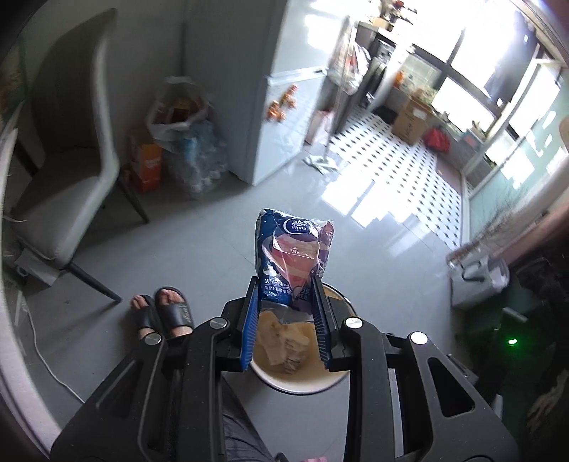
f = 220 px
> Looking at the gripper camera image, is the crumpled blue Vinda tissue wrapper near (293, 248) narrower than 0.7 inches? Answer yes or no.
No
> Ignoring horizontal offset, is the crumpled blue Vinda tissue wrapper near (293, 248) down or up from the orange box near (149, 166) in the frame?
Down
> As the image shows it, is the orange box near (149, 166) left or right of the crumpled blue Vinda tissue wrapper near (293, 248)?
Left
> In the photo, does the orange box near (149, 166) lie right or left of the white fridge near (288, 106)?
Left
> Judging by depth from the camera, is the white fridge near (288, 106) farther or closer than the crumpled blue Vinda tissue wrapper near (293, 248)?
Farther
